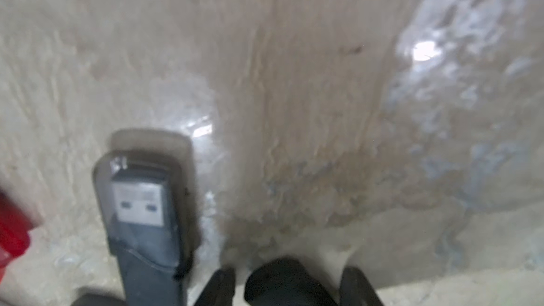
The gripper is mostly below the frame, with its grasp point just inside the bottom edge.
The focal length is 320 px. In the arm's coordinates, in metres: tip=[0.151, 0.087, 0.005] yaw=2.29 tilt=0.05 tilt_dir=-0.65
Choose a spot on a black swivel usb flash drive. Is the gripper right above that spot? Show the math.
Black swivel usb flash drive: at (296, 302)
Spot straight below the gripper: (288, 291)
Gap right in the picture: about 0.002 m
Gap up in the picture: about 0.001 m
Picture right, in the arm's axes = (cos(yaw), sin(yaw)) = (cos(2.29), sin(2.29)) = (-0.659, 0.752)
Picture up, in the arm's axes = (-sin(yaw), cos(yaw)) = (-0.752, -0.659)
Move = gap right * picture right + gap up * picture up = 0.002 * (-0.659, 0.752) + 0.001 * (-0.752, -0.659) = (-0.002, 0.001) m
New position = tip + move = (0.151, 0.087) + (-0.002, 0.001) = (0.149, 0.088) m
Distance to move = sqrt((-0.002)^2 + 0.001^2) = 0.002 m
Lined up (within 0.02 m)? 0.002 < 0.02, so yes
